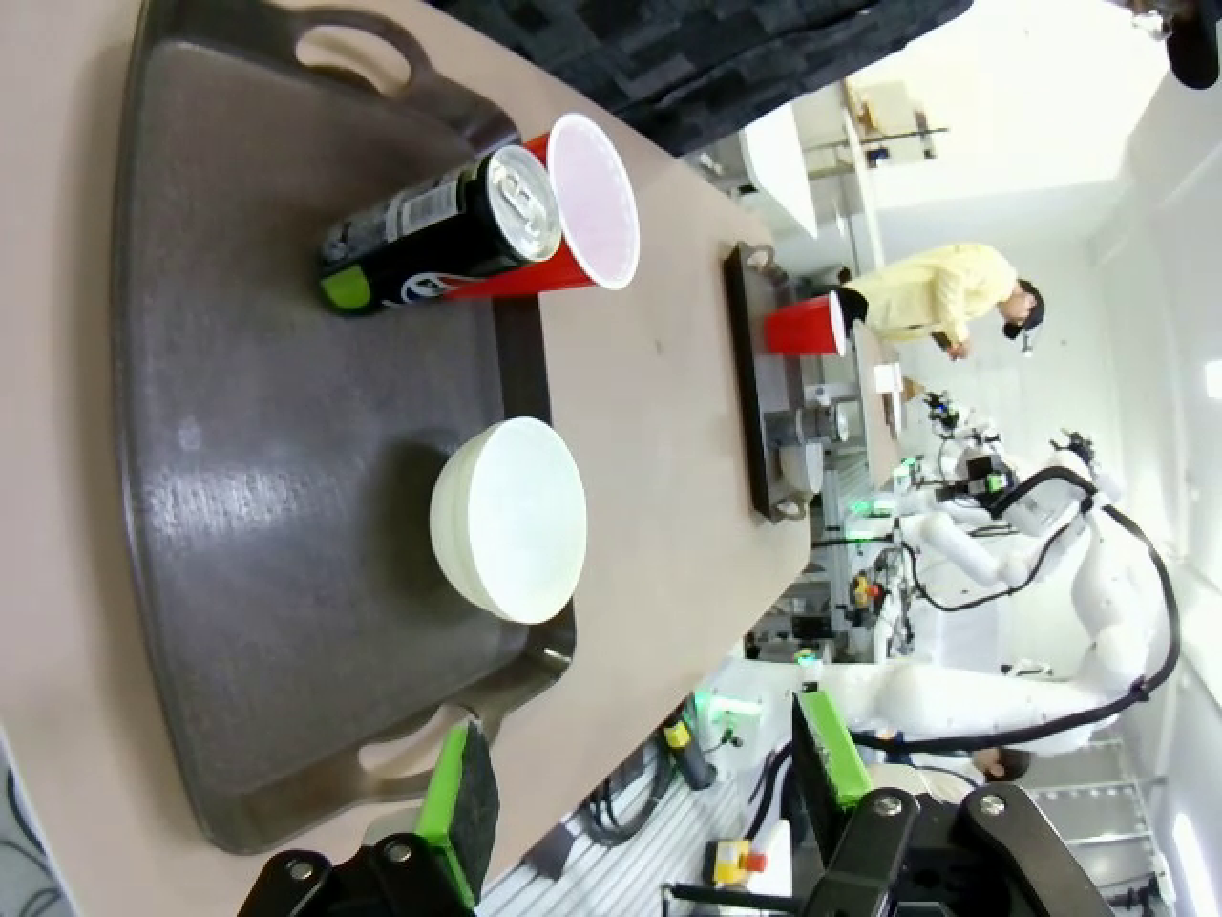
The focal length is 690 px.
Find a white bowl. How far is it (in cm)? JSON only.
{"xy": [506, 511], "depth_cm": 36.8}
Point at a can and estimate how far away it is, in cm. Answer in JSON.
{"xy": [482, 220], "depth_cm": 26.7}
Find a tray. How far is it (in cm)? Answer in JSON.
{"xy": [291, 430], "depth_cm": 31.3}
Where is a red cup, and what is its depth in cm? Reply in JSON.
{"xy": [804, 329], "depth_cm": 91.4}
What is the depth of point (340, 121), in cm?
33.7
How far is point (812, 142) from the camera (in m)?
3.532
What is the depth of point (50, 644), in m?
0.197
